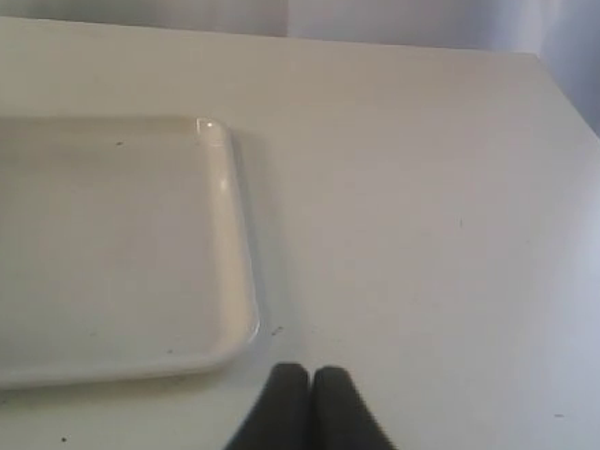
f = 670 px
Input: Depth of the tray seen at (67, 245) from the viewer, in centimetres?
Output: 41.8cm
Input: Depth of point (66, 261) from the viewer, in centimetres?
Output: 40.5cm
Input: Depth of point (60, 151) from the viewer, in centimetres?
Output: 50.8cm
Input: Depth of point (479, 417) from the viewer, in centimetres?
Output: 32.8cm
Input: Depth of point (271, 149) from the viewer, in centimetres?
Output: 53.1cm
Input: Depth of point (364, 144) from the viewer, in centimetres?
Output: 54.5cm
